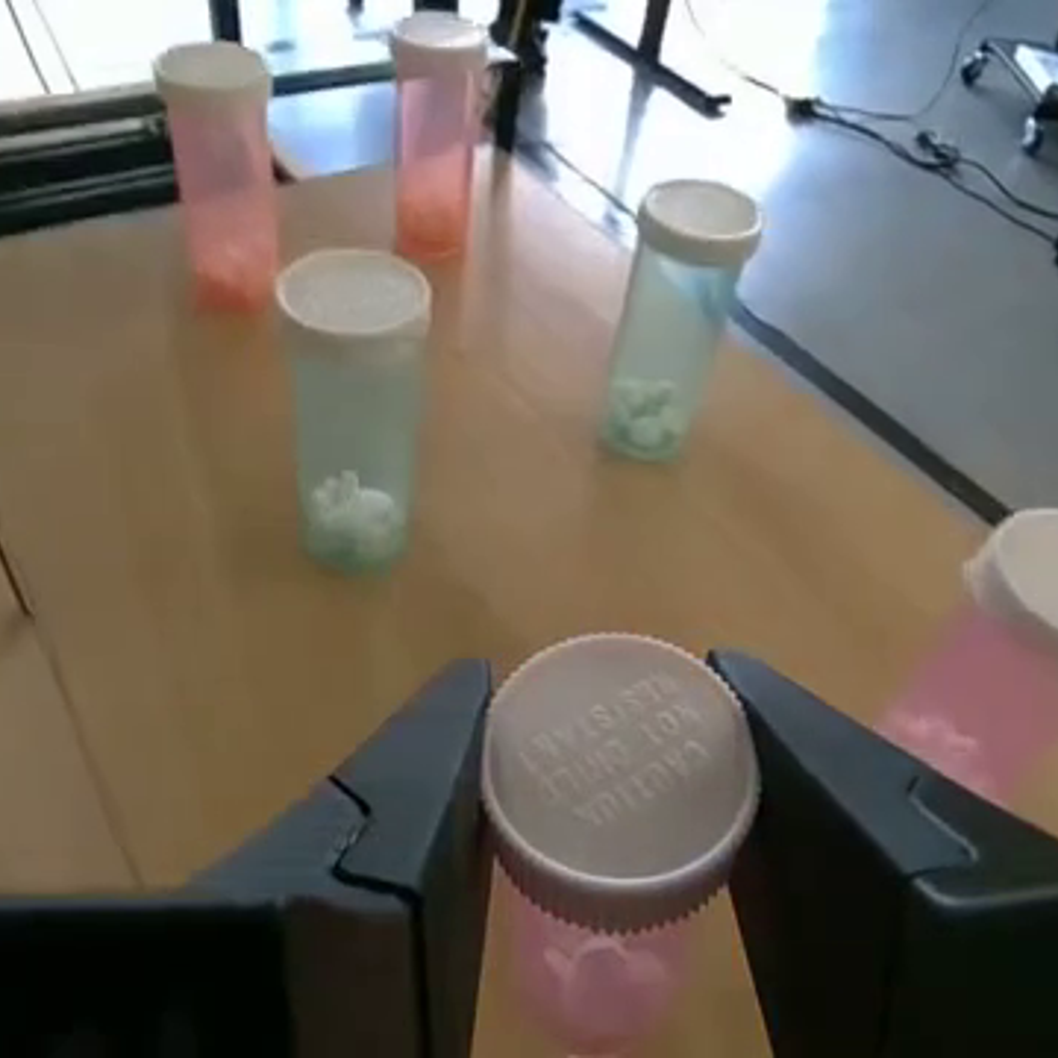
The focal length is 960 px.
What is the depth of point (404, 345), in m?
0.16
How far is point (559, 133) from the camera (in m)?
2.66
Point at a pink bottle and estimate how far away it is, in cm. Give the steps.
Location: (213, 74)
Edges: (177, 179), (271, 174)
Apparent span = sqrt((271 - 177)^2 + (179 - 174)^2) = 94 px
Actual span ≈ 2.3 cm
Depth = focal length * actual span / apparent span = 960 * 2.3 / 94 = 23.5 cm
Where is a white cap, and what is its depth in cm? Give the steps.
Location: (618, 739)
Edges: (620, 636), (620, 930)
Apparent span = 930 - 636 = 294 px
Actual span ≈ 2.7 cm
Depth = focal length * actual span / apparent span = 960 * 2.7 / 294 = 8.8 cm
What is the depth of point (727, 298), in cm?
20.3
